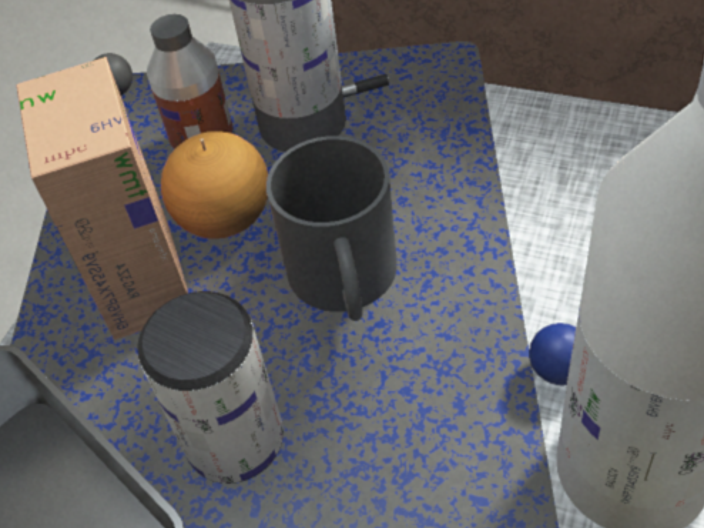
How far is the point at (x=242, y=350) from where the picture was taken?

50.3 cm.

Find the real distance, not the image one, between the ball at (x=552, y=353) and the bin at (x=24, y=520).

Roughly 34.8 cm.

I'd like the distance from the camera to the bin at (x=24, y=520).

Approximately 57.9 cm.

Which object lies further away from the lens, the bottle at (x=687, y=294) or the ball at (x=552, y=353)?

The ball is further away.

Tell me how far it is between the bottle at (x=687, y=294) and the can at (x=213, y=384).

About 24.6 cm.

I'd like the distance from the camera to the can at (x=213, y=384).

Its depth is about 49.4 cm.

distance from camera to the point at (x=84, y=327)?

Roughly 67.3 cm from the viewpoint.

How much distance lies between the point at (x=84, y=327) and the point at (x=386, y=206), point to point?

Around 24.5 cm, point to point.

